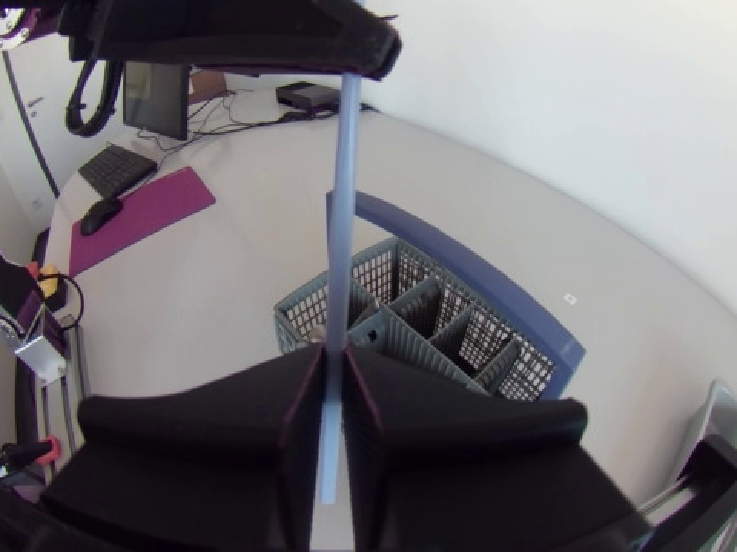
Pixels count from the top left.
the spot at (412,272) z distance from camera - 359 millimetres
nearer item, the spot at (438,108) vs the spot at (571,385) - the spot at (571,385)
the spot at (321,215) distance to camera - 594 millimetres
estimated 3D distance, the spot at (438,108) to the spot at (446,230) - 430 millimetres
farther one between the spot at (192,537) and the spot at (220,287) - the spot at (220,287)
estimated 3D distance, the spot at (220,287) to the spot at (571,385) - 488 millimetres
